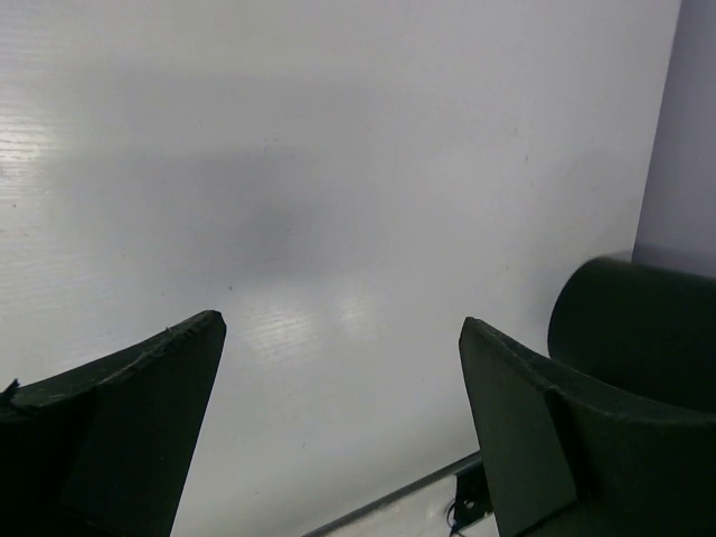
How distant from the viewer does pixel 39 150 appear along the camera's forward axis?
25.2 cm

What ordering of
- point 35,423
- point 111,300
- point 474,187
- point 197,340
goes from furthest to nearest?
point 474,187, point 111,300, point 197,340, point 35,423

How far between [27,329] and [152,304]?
0.240 ft

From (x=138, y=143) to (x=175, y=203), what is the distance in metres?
0.04

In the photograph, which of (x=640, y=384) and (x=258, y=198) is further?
(x=640, y=384)

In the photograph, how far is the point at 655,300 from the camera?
48.8 centimetres

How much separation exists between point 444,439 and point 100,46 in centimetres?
49.7

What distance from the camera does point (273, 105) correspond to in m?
0.32

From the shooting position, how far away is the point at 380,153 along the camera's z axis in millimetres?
373

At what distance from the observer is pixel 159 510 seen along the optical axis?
0.347ft

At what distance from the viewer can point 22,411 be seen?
0.07m

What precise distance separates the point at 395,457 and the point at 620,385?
272mm

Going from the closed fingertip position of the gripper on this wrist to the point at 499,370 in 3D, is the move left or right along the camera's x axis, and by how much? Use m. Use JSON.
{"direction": "right", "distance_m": 0.041}

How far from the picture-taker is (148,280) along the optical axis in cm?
30.2

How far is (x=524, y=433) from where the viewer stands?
9.1cm

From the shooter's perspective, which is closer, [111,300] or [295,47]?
[111,300]

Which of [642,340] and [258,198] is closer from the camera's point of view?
[258,198]

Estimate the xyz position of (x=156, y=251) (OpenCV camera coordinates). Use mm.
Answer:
(-138, -15, 299)

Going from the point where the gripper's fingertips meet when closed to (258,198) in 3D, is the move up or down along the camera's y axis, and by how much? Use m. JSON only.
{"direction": "up", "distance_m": 0.072}

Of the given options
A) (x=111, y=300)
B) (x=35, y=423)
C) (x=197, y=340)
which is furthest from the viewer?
(x=111, y=300)

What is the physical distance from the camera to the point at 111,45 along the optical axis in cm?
25.7

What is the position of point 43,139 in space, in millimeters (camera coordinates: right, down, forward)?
(-182, -77, 252)

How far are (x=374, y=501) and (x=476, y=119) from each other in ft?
1.38

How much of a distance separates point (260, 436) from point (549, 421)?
1.145 feet

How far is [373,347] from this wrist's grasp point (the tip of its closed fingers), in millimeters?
282

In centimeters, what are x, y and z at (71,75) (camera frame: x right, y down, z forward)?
(-16.6, -11.4, 25.1)

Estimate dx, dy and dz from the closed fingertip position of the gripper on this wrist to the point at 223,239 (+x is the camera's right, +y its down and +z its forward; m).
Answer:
(-0.093, -0.041, 0.172)
